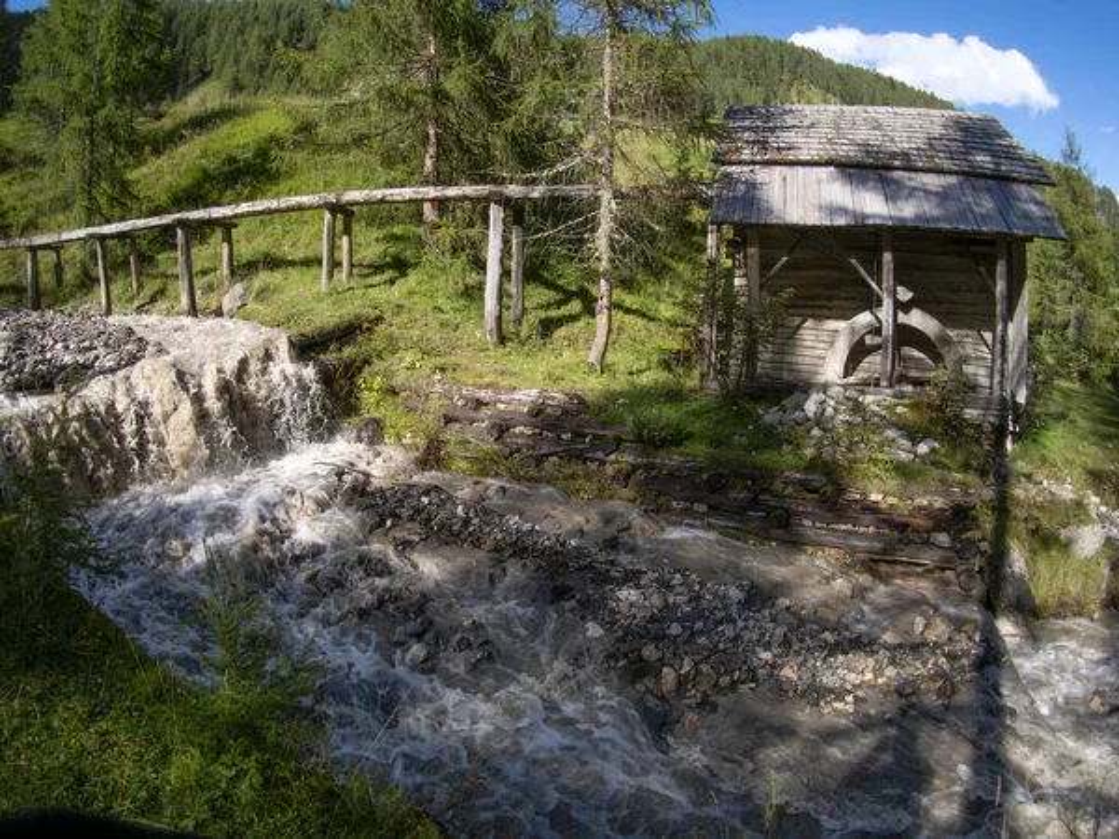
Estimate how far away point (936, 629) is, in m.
7.88
